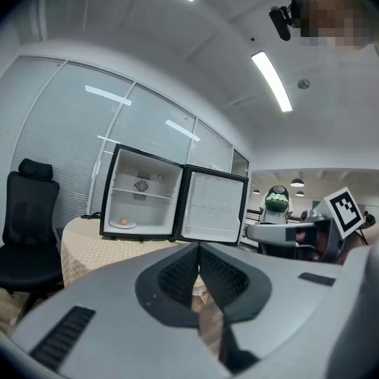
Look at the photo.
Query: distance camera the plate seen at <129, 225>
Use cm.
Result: ~59.2 cm.
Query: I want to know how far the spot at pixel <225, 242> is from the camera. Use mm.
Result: ~599 mm.
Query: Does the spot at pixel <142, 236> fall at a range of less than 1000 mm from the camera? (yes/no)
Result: Yes.
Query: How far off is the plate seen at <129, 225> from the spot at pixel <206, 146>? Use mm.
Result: ~1730 mm.
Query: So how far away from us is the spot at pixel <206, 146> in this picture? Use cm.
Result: ~187.6 cm.
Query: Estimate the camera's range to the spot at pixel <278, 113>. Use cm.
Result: ~205.8 cm.
